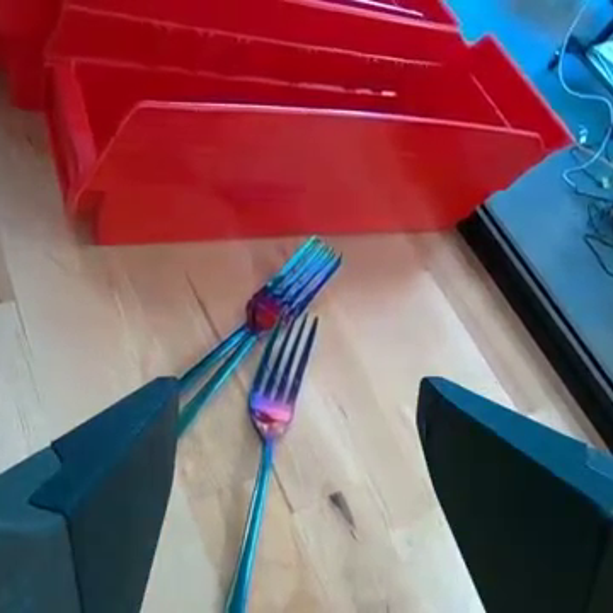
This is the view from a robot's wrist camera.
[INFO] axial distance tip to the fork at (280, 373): 6.0 in.
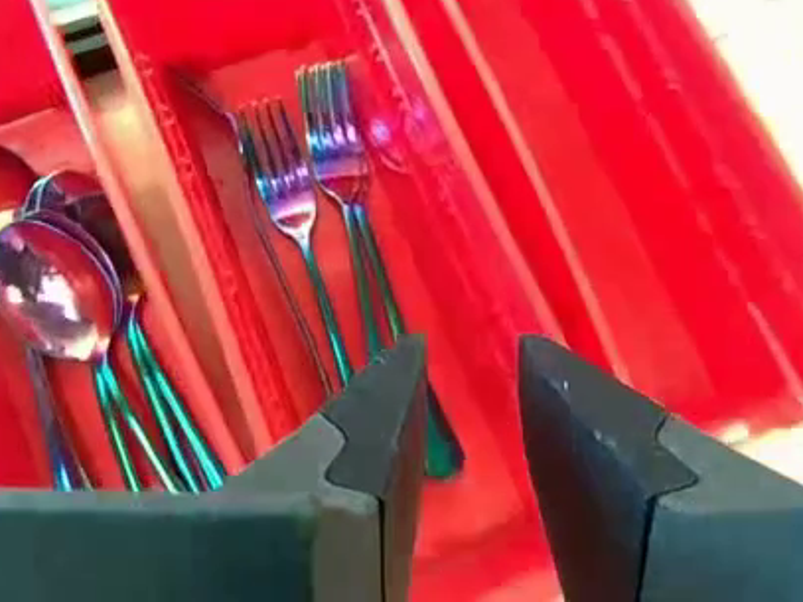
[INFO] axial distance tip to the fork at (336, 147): 8.9 in.
